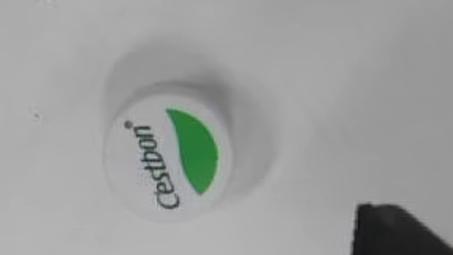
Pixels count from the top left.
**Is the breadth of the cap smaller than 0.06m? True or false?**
True.

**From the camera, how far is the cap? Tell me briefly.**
Estimated at 0.176m.

